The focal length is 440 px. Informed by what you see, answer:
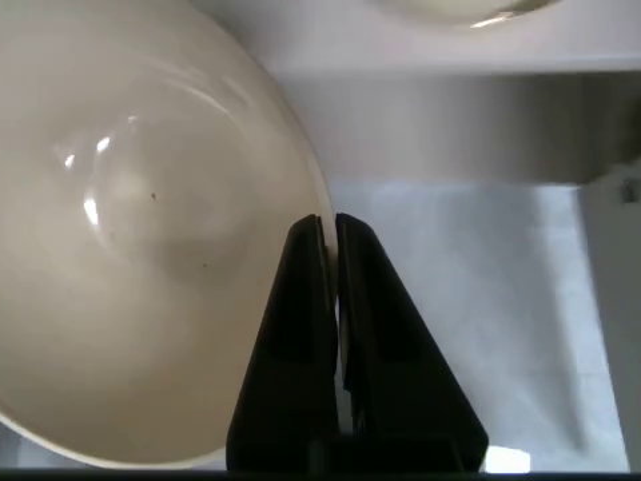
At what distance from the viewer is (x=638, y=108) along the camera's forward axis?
1.314 ft

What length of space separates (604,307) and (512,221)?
17.2 centimetres

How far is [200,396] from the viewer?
142 millimetres

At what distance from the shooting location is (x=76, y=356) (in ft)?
0.48

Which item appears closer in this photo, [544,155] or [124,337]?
[124,337]

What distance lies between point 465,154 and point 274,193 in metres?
0.41

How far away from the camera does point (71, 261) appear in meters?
0.16

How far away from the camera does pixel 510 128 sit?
1.664ft

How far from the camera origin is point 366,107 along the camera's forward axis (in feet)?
1.72

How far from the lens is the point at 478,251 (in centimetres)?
62.2

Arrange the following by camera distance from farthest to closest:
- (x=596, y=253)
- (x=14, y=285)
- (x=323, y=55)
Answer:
1. (x=596, y=253)
2. (x=323, y=55)
3. (x=14, y=285)

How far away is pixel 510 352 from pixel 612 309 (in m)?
0.17

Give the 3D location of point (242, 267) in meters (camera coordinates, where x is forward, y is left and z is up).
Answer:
(0.161, 0.029, -0.010)

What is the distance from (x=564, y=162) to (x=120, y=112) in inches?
19.14

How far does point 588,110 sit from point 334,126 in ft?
0.91

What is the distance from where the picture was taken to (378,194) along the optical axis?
646 millimetres

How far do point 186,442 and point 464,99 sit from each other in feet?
1.61

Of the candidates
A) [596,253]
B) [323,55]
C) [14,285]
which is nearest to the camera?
[14,285]

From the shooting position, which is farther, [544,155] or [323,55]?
[544,155]

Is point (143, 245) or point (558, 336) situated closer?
point (143, 245)

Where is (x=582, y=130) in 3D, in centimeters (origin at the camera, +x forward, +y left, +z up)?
(49.2, -28.5, 12.0)

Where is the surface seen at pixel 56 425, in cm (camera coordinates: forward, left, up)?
(12.9, 8.0, -5.6)

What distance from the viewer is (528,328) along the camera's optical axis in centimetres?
60.6
